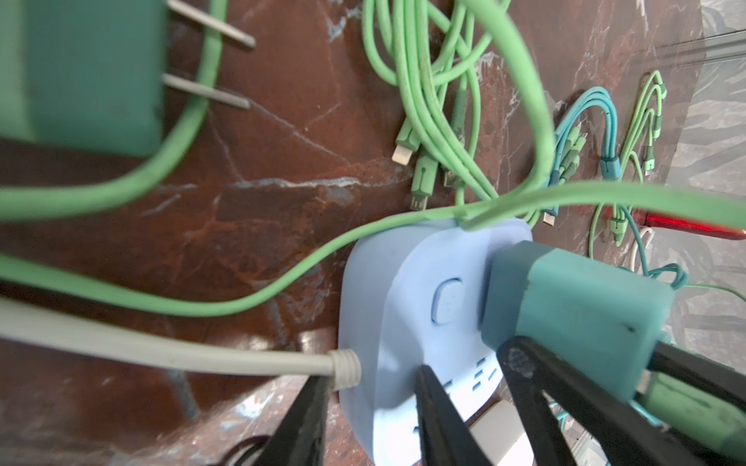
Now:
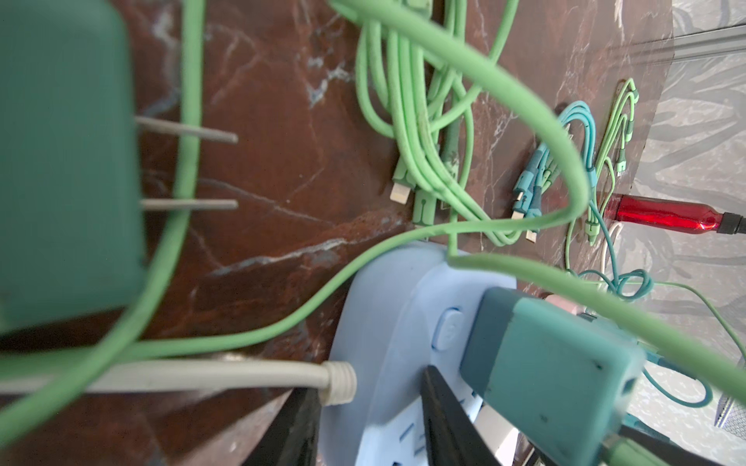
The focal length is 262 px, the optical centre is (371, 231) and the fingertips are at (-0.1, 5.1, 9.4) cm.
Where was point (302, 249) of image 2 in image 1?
[318, 180]
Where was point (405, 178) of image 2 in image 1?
[408, 140]
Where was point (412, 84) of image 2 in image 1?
[416, 26]
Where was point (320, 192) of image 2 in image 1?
[336, 127]
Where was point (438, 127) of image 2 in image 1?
[443, 82]
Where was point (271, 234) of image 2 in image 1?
[289, 159]
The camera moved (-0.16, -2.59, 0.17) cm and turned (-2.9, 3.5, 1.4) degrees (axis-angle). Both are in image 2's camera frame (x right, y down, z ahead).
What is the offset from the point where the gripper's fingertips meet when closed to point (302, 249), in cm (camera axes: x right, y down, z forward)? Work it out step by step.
Same point in image 1: (318, 180)
Lens distortion: small
With the camera's turn undone = (318, 180) rotated by (2.9, -3.5, -1.4) degrees = (299, 167)
Parallax in y = 167 − 249 = -82 px
Pixels from centre = 167 − 231 = -64 px
Depth = (focal length × move down − pixels from centre × move ahead) / parallax = (262 × (-2.59) − (-64) × 0.17) / (-82) = (-678.58 − (-10.88)) / (-82) = -667.7 / (-82) = 8.1 cm
Right of the camera = (x − centre x) × depth / focal length = (302 − 371) × 8.1 / 262 = -2.1 cm
Down from the camera = (y − centre y) × depth / focal length = (249 − 231) × 8.1 / 262 = 0.6 cm
Offset = (right, down, depth) − fingertips = (-2.1, 0.6, 8.1) − (-0.1, 5.1, 9.4) = (-2.0, -4.5, -1.3) cm
Would closing now pinch that exact spot? no
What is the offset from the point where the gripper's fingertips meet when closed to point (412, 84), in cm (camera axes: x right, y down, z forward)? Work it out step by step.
Same point in image 1: (416, 26)
Lens distortion: small
With the camera's turn undone = (416, 26) rotated by (2.9, -3.5, -1.4) degrees = (396, 5)
Parallax in y = 5 − 84 = -79 px
Pixels from centre = 5 − 231 = -226 px
Depth = (focal length × move down − pixels from centre × move ahead) / parallax = (262 × (-2.59) − (-226) × 0.17) / (-79) = (-678.58 − (-38.42)) / (-79) = -640.16 / (-79) = 8.1 cm
Right of the camera ≈ 1.3 cm
Down from the camera ≈ -4.3 cm
Offset = (right, down, depth) − fingertips = (1.3, -4.3, 8.1) − (-0.1, 5.1, 9.4) = (1.4, -9.4, -1.3) cm
Would closing now pinch that exact spot? no
